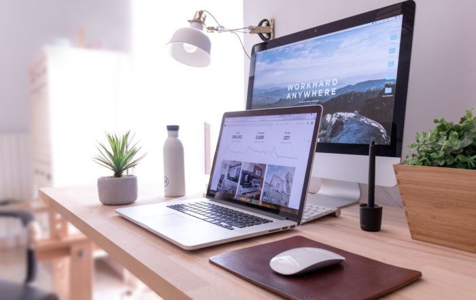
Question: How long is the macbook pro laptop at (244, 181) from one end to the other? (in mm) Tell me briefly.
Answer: Taking its longest dimension, the macbook pro laptop at (244, 181) measures about 412 mm.

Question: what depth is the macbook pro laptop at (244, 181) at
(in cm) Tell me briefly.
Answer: The distance between the lens and the macbook pro laptop at (244, 181) is 103.1 cm.

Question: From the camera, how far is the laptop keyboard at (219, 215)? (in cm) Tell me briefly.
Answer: The camera sees the laptop keyboard at (219, 215) at a depth of 94.1 cm.

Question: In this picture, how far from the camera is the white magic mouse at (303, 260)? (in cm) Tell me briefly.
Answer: The white magic mouse at (303, 260) has a depth from the camera of 67.2 cm.

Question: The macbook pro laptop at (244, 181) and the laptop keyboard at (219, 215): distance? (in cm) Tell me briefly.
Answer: Straight-line distance, the macbook pro laptop at (244, 181) to the laptop keyboard at (219, 215): 12.0 cm.

